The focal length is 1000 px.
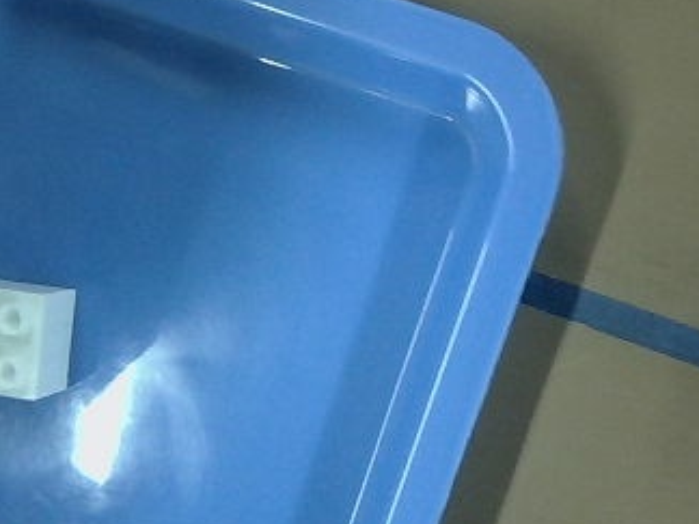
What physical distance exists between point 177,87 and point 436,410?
0.125m

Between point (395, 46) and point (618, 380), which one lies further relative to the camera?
point (618, 380)

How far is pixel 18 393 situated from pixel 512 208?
0.513 ft

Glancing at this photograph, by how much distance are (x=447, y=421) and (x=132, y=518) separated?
11.4 centimetres

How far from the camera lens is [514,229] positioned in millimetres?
253

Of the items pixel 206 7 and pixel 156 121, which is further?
pixel 156 121

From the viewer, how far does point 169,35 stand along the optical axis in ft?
0.993

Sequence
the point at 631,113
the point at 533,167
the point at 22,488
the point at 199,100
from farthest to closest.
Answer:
the point at 22,488, the point at 199,100, the point at 631,113, the point at 533,167

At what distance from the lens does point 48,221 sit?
316 millimetres

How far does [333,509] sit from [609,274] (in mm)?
107

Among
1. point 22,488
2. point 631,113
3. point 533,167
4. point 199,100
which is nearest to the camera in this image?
point 533,167

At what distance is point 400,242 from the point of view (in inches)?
11.42

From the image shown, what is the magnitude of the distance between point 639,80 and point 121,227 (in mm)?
160

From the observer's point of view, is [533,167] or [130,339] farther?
[130,339]

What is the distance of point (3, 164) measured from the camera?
31.9cm

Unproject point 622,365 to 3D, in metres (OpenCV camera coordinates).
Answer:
(0.077, 0.029, 0.280)

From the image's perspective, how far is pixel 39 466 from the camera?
32.3 cm

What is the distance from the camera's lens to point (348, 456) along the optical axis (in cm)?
29.8

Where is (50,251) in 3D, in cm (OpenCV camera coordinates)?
(-9.4, -0.3, 31.7)

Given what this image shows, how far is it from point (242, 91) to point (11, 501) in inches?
5.95

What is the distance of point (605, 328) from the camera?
0.280 m

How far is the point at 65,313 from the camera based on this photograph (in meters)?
0.311

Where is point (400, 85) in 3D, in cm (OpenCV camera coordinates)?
(1.4, -4.9, 27.7)
